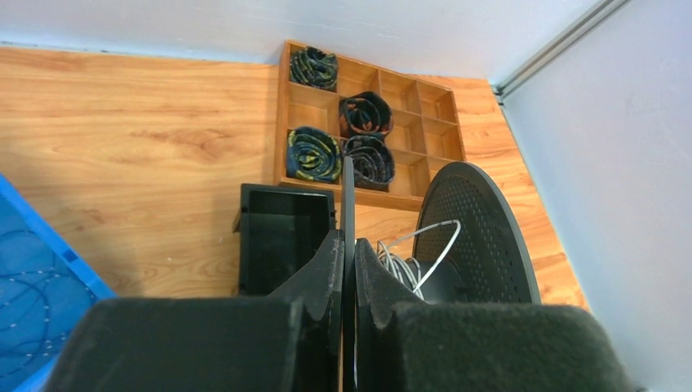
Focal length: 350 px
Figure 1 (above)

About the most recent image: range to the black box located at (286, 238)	50.3 cm
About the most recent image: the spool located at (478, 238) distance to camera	18.0 cm
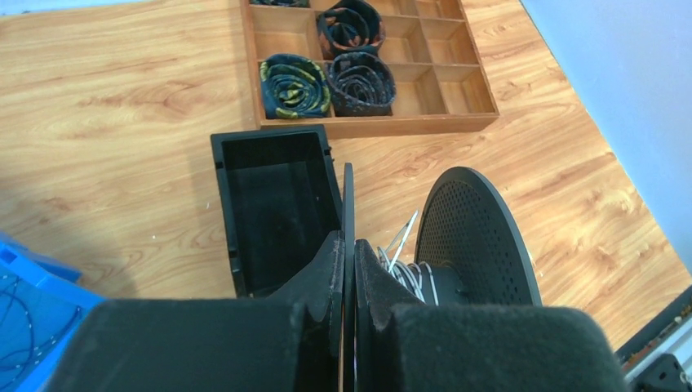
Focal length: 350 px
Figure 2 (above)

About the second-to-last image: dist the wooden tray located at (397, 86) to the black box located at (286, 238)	38.3 cm
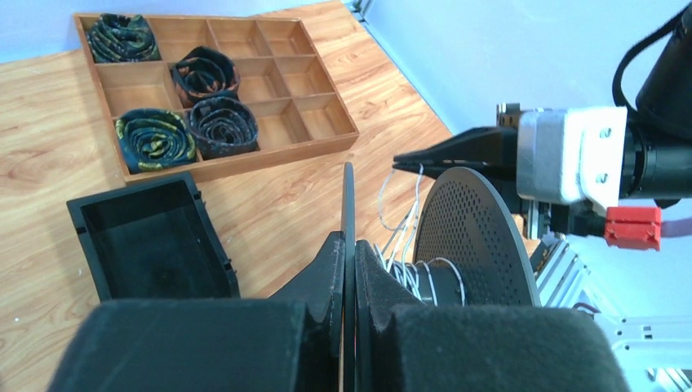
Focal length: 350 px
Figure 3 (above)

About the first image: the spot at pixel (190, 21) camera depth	50.1 cm
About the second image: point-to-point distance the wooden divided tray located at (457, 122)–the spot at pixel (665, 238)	45.2 cm
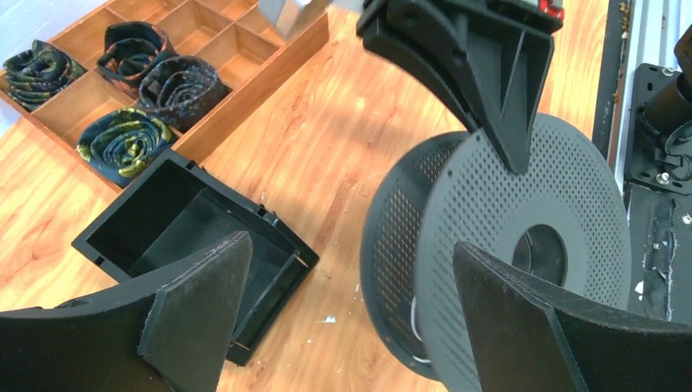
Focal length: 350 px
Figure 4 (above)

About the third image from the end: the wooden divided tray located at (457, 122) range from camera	51.0 cm
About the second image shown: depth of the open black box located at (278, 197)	43.1 cm
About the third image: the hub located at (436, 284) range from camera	18.1 cm
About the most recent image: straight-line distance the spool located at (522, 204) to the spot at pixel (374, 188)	21.5 cm
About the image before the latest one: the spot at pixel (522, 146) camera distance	16.5 cm
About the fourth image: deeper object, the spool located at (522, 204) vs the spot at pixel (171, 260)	the spot at pixel (171, 260)
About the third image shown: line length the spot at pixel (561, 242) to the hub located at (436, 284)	73.3 cm
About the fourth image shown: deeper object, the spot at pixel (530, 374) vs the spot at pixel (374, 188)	the spot at pixel (374, 188)
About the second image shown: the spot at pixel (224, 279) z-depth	38.7 cm
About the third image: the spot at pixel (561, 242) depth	77.8 cm
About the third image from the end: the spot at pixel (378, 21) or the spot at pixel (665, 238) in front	the spot at pixel (378, 21)
